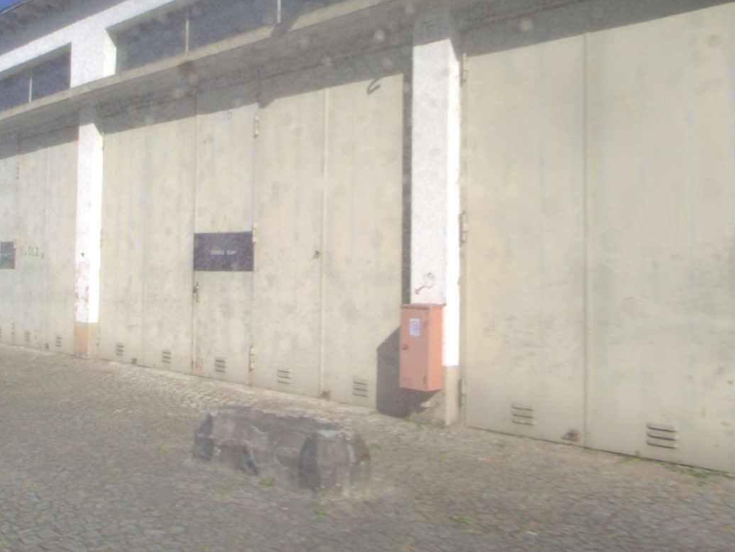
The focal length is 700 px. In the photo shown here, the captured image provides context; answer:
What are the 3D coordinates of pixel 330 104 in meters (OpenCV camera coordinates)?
(-0.41, -1.79, 7.54)

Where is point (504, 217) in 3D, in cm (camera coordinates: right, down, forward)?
(118, -50, 638)

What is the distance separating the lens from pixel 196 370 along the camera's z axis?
8815 mm

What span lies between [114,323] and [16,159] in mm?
4198

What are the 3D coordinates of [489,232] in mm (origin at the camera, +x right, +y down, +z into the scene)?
(1071, -379, 6463)

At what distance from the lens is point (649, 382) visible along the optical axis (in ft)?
18.8

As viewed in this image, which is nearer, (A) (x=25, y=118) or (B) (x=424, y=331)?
(B) (x=424, y=331)

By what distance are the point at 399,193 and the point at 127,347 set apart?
489 centimetres

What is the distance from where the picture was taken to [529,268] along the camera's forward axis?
6260 millimetres

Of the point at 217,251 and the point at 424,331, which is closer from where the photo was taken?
the point at 424,331

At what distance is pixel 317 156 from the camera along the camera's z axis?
7.63m

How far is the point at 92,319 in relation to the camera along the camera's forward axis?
10.1 m

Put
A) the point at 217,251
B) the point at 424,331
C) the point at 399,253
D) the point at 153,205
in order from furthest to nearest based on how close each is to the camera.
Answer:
the point at 153,205 > the point at 217,251 > the point at 399,253 > the point at 424,331

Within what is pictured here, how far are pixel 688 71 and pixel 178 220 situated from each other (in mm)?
6007

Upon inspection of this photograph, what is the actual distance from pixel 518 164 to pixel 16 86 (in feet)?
32.2

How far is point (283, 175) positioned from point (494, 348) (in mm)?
3081

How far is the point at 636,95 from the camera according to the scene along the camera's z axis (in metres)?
5.75

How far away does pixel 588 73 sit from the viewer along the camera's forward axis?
5.96 metres

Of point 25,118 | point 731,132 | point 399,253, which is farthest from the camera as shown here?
point 25,118

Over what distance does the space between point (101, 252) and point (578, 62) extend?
23.7 feet

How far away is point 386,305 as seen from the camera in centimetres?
710

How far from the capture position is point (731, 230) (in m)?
5.41

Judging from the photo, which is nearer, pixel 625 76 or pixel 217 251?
pixel 625 76
